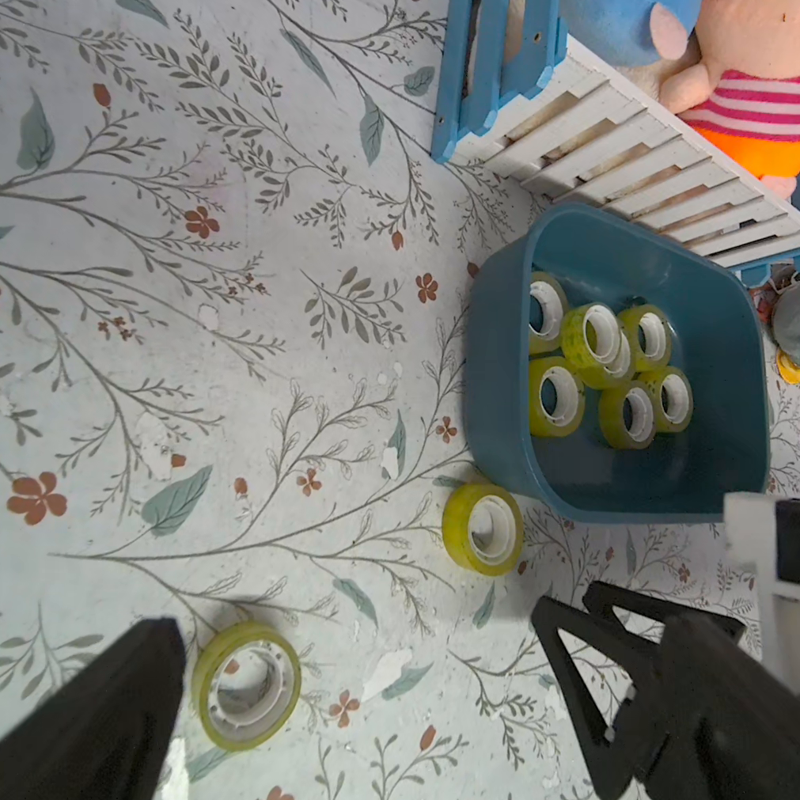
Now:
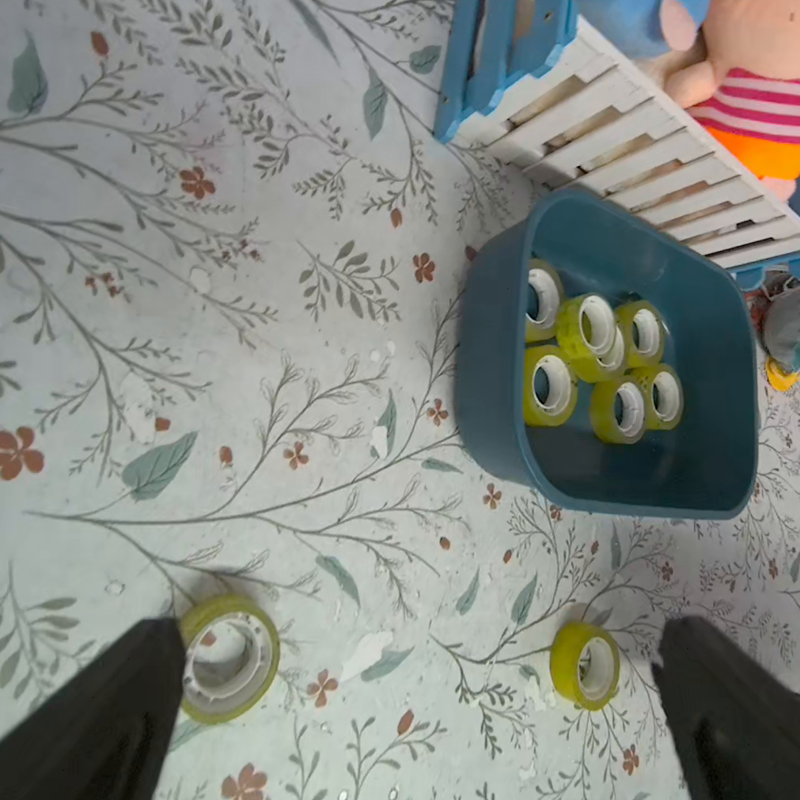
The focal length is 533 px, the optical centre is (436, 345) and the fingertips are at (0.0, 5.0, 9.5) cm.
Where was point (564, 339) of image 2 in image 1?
[569, 350]
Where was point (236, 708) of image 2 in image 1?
[262, 734]
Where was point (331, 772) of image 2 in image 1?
[357, 791]
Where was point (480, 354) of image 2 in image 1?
[486, 370]
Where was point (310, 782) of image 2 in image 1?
out of view
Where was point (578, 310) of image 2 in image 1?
[582, 320]
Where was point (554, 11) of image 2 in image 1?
[543, 33]
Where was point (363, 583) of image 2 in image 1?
[380, 603]
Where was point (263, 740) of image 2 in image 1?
[288, 762]
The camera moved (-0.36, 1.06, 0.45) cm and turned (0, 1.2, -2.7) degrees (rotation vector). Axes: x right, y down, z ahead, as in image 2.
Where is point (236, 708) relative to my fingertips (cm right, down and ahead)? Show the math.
In image 1: (262, 734)
Lens distortion: small, but non-square pixels can throw off triangulation
Depth by eye ≈ 21.8 cm
Right of the camera ≈ -8.1 cm
Down from the camera ≈ 13.9 cm
From the fingertips = (right, down, depth) - fingertips = (-8.1, 13.9, 21.8) - (0.0, 5.0, 9.5) = (-8.1, 8.9, 12.3) cm
Between the fingers? no
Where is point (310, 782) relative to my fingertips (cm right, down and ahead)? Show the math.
In image 1: out of view, so can't triangulate
Depth by eye ≈ 24.8 cm
Right of the camera ≈ -5.8 cm
Down from the camera ≈ 19.1 cm
From the fingertips = (right, down, depth) - fingertips = (-5.8, 19.1, 24.8) - (0.0, 5.0, 9.5) = (-5.8, 14.1, 15.3) cm
Between the fingers? no
